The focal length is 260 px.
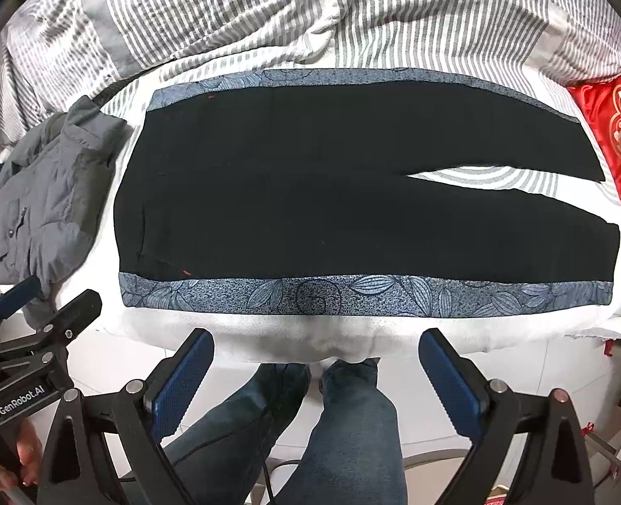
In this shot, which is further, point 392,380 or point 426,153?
point 392,380

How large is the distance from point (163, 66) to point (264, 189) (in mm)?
366

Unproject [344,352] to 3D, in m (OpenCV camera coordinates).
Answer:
(0.042, 0.125, 0.310)

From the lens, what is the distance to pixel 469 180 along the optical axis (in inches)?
11.19

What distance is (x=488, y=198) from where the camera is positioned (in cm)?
27.0

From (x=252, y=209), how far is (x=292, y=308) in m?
0.125

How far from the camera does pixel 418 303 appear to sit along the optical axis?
27.4 centimetres

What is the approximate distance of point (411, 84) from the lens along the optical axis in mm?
295

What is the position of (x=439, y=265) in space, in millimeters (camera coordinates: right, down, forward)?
(145, 14, 269)

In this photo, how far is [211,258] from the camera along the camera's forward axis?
0.307 metres

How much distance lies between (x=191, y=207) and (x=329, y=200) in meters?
0.179

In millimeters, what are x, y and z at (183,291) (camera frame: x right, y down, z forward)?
(-167, 50, 314)

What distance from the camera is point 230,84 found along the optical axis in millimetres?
328

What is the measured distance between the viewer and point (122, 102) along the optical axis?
1.212 ft

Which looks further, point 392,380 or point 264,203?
point 392,380

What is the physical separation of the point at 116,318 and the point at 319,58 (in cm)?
54.0

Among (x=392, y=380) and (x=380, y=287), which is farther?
(x=392, y=380)

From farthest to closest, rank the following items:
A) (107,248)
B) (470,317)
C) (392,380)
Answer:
(392,380) > (107,248) > (470,317)

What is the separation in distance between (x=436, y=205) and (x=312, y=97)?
216mm

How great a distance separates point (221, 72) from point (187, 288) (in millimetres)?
351

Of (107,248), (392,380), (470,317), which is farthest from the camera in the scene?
(392,380)

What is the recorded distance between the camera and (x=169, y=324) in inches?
12.98

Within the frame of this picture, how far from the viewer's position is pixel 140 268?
32.4 centimetres
